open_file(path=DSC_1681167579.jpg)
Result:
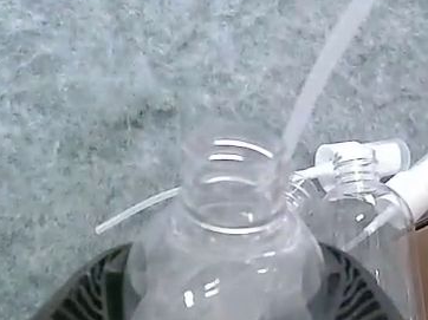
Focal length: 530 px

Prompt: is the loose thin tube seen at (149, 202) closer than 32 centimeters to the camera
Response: yes

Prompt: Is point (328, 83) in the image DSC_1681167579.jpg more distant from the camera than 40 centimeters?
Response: no

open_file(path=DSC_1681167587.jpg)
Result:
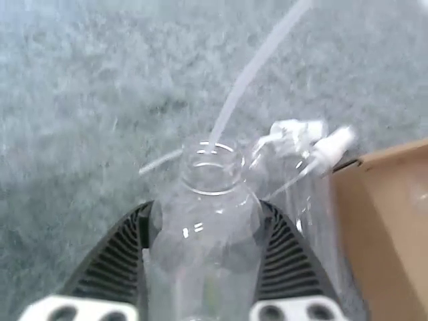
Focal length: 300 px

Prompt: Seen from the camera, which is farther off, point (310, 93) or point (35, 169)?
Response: point (310, 93)

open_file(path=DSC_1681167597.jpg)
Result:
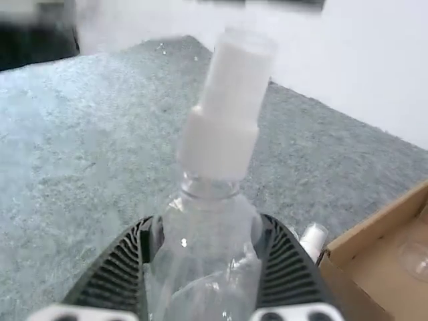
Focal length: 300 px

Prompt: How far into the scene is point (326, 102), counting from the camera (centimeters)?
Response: 56.5 centimeters

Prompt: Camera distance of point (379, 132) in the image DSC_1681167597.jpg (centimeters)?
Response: 50.0 centimeters

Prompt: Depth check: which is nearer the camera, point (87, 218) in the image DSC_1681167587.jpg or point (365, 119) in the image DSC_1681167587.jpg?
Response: point (87, 218) in the image DSC_1681167587.jpg

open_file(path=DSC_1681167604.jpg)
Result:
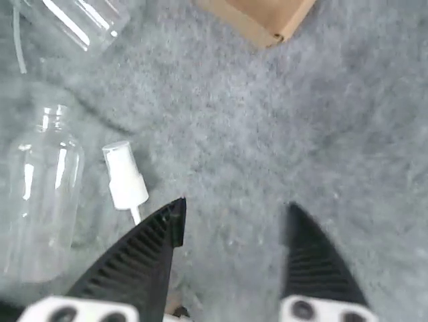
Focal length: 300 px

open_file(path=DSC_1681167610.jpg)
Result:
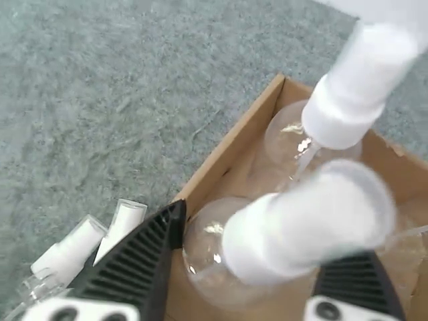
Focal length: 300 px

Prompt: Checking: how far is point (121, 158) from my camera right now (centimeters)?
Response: 22.4 centimeters

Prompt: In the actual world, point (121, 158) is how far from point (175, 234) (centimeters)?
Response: 12.3 centimeters

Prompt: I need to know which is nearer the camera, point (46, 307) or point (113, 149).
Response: point (46, 307)

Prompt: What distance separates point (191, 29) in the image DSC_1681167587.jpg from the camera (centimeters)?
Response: 26.1 centimeters

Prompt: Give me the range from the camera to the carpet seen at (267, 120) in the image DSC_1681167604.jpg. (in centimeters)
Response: 21.1 centimeters

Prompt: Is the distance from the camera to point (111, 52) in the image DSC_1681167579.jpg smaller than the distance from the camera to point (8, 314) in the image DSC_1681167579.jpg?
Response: no

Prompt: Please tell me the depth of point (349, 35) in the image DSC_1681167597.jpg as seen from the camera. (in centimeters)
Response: 48.3 centimeters

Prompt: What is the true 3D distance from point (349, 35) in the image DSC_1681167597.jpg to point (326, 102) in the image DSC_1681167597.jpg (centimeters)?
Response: 12.4 centimeters

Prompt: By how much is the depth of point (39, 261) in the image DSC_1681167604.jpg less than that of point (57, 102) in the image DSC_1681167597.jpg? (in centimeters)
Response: 21.2 centimeters

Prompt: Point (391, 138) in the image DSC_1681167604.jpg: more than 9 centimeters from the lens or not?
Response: yes

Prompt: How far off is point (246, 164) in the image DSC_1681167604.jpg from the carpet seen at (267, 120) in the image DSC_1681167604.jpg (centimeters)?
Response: 3.5 centimeters

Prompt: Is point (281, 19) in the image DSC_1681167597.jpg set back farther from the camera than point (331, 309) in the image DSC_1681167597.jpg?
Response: yes

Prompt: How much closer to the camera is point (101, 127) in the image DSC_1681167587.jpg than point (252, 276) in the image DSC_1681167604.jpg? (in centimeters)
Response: 3.6 centimeters

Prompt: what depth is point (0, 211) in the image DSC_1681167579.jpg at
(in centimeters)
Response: 21.3 centimeters

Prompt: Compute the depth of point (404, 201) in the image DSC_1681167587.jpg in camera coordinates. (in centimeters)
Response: 27.0 centimeters

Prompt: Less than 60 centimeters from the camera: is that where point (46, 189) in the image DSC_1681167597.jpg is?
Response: yes

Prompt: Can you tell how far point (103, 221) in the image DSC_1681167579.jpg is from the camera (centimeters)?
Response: 21.8 centimeters

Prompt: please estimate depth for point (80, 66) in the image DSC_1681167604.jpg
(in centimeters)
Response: 19.9 centimeters

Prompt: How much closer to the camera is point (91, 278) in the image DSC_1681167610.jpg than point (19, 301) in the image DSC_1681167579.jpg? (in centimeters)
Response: 11.7 centimeters

